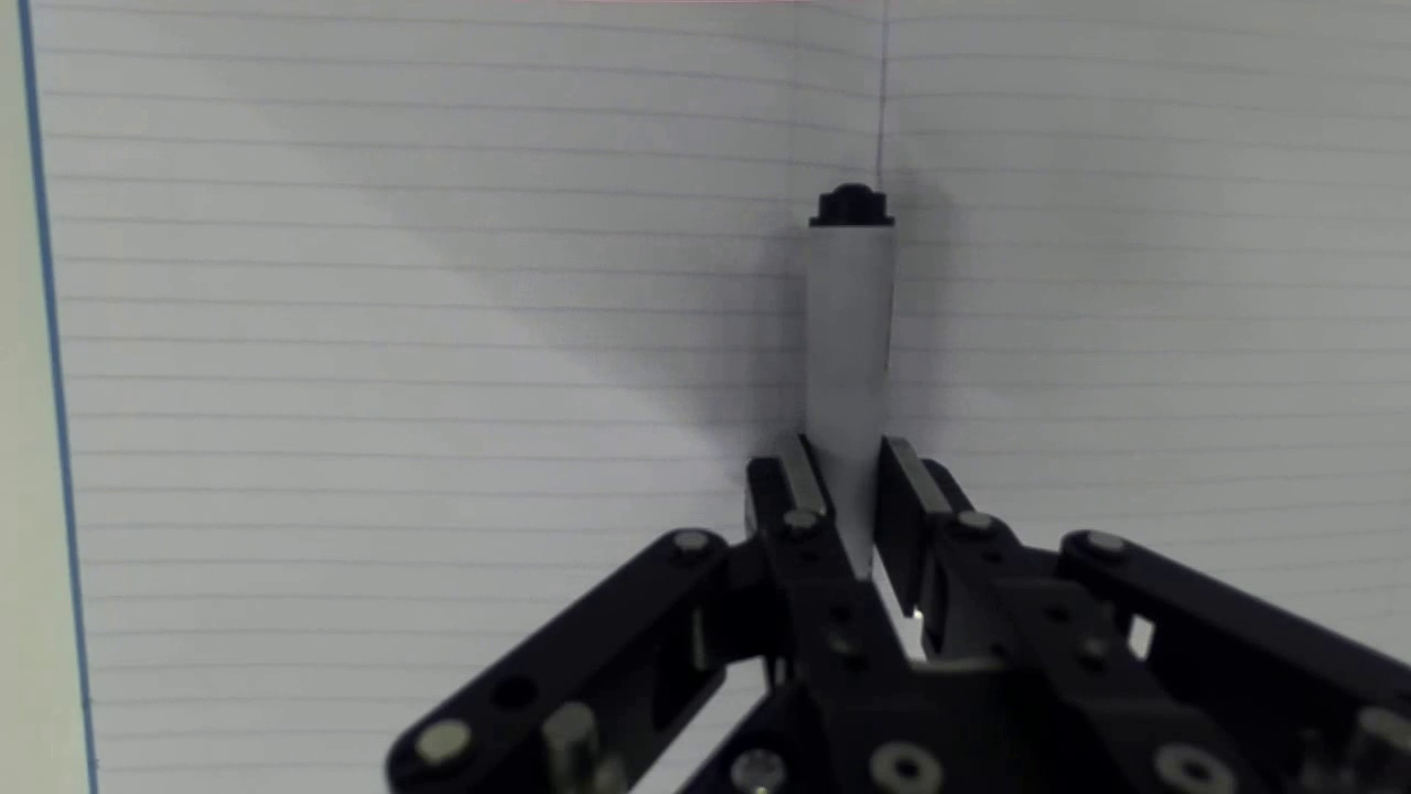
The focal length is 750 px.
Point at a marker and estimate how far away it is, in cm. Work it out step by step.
Location: (849, 309)
Endpoints: (804, 377), (886, 381)
Span in the image = √((886 − 804)² + (381 − 377)²) = 82 px
Physical span ≈ 1.7 cm
Distance from the camera = focal length × physical span ÷ span in the image = 750 × 1.7 ÷ 82 = 15.5 cm
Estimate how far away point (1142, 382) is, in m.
0.185
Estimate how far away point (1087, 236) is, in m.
0.178
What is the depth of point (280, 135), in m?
0.154
